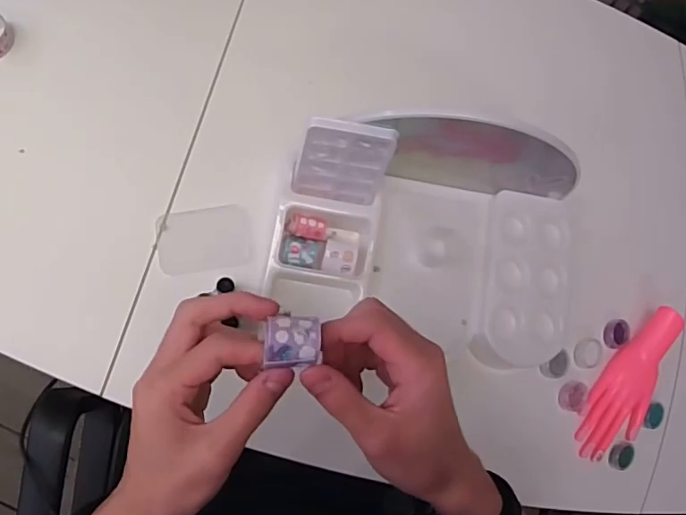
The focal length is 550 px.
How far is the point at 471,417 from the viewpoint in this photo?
0.527 metres

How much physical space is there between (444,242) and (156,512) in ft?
1.095

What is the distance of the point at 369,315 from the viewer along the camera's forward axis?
0.310m

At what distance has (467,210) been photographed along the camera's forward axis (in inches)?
20.50

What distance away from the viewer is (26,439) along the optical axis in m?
0.453

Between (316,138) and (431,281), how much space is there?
17.2 cm

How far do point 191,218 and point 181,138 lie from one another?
0.261 feet

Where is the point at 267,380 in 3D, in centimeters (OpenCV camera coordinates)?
(-3.8, 6.6, 29.2)

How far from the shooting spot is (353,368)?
35.1 cm

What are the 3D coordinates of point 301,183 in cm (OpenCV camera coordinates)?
(-3.5, -6.3, 46.4)

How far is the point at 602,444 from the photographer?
1.718 ft

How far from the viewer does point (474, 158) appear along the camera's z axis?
1.503 ft

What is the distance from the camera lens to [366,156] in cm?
43.0

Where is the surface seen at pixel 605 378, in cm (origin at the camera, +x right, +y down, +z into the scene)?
(28.8, 13.4, 53.1)

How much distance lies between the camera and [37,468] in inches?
17.60
